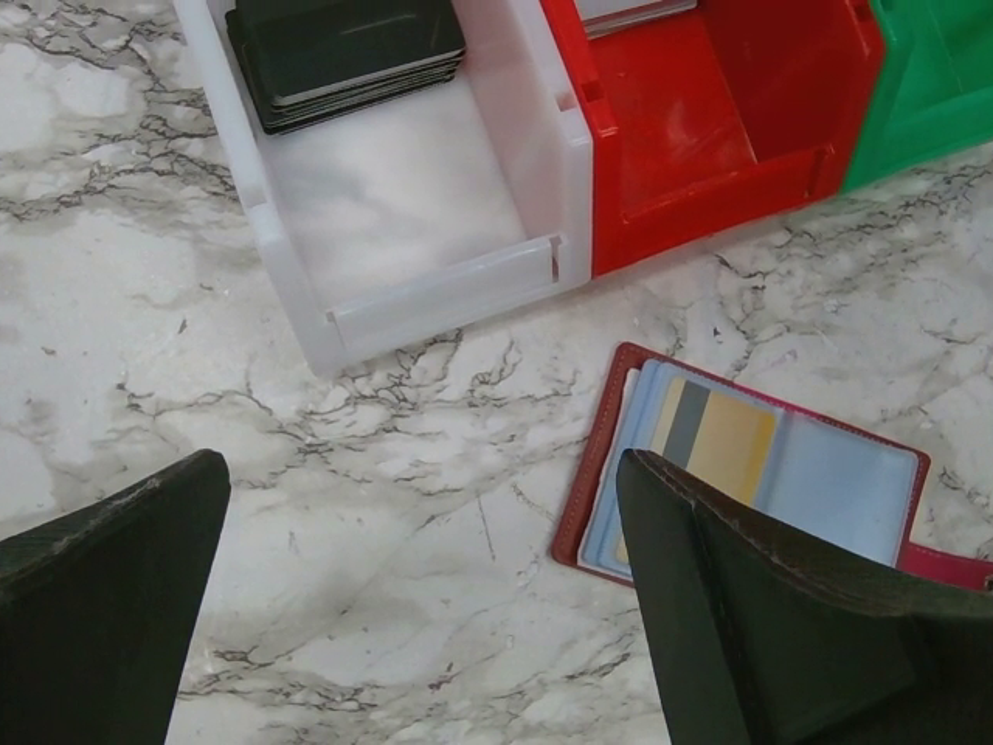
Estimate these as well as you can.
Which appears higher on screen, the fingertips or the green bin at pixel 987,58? The green bin at pixel 987,58
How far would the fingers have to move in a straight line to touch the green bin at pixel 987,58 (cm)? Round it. 36 centimetres
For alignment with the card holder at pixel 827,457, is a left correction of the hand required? No
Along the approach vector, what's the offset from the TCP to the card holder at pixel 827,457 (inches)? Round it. 3 inches
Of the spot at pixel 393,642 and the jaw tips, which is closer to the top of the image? The jaw tips
